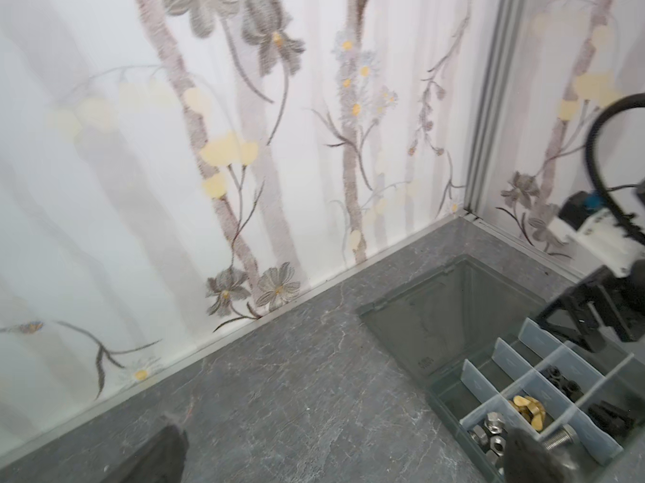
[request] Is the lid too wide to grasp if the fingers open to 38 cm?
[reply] no
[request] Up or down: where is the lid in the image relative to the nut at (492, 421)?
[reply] up
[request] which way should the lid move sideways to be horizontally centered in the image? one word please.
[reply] left
